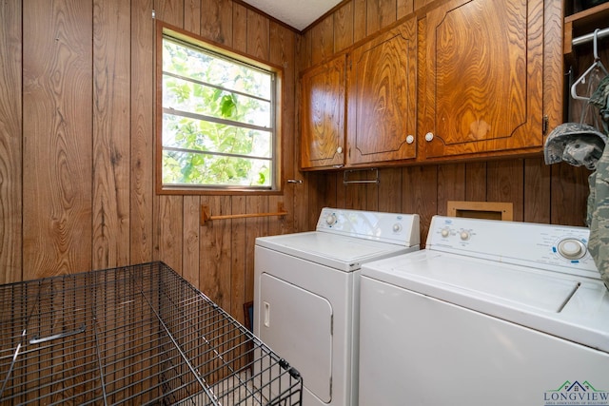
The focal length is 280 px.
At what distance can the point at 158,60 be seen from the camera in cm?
162

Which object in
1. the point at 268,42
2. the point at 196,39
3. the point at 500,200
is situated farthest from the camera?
the point at 268,42

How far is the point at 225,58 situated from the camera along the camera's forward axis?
198cm

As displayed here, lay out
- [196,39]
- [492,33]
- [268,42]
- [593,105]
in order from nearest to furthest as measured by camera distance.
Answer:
1. [593,105]
2. [492,33]
3. [196,39]
4. [268,42]

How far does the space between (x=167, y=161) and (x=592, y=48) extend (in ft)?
7.25

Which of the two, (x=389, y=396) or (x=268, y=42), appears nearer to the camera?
(x=389, y=396)

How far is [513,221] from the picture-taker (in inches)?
56.8

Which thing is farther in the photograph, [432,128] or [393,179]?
[393,179]

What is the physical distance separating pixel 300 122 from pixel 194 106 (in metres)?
0.83

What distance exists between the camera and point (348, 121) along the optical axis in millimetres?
1874

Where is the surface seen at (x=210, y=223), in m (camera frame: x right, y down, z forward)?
(-0.63, 0.14, 1.86)

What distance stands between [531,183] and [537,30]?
2.25ft

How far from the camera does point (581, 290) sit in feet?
3.12

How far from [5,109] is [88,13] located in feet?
2.03

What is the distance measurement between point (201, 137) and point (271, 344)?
141 cm

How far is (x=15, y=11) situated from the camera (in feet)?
4.09

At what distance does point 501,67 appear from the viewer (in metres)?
1.21

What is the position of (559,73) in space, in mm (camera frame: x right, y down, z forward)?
(986, -500, 1072)

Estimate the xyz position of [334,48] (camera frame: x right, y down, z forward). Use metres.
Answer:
(0.22, -1.15, 2.05)

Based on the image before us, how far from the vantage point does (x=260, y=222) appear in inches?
83.3

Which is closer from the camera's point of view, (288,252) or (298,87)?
(288,252)

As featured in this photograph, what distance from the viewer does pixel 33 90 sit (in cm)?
129

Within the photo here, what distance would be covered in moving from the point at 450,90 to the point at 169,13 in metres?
1.66
